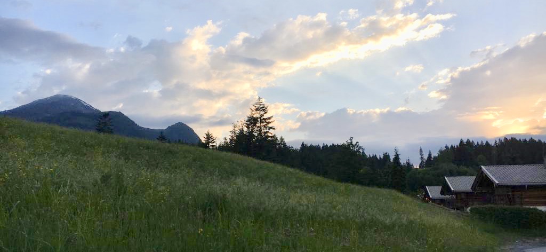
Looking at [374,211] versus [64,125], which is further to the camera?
[64,125]

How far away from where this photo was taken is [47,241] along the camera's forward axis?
4586 millimetres

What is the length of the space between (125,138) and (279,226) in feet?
82.7

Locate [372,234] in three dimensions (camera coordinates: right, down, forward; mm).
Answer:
(2412, 2618, 8680)

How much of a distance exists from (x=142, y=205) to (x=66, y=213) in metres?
1.61

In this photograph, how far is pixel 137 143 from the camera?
93.7 feet

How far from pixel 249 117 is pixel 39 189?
70938 mm

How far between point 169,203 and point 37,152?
12.3m

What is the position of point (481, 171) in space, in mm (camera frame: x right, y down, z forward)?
(19895, 4305, 34375)

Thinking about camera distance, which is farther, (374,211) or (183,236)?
(374,211)

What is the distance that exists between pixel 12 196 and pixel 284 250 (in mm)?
5177

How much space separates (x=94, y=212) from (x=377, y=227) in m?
7.55

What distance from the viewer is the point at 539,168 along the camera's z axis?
3072 cm

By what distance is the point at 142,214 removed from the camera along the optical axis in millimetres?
6641

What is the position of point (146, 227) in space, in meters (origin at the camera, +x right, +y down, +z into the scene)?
(-2.07, 1.66, 5.91)

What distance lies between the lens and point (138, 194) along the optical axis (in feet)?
28.1

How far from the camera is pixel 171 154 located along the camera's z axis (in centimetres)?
2791

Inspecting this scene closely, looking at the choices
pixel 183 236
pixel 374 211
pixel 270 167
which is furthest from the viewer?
pixel 270 167

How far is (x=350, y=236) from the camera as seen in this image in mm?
7879

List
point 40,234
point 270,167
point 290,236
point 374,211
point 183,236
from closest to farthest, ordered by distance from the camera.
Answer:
point 40,234
point 183,236
point 290,236
point 374,211
point 270,167

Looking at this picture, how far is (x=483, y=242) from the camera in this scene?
13422 millimetres

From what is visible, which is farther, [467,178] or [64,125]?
[467,178]

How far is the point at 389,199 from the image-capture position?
25.5m
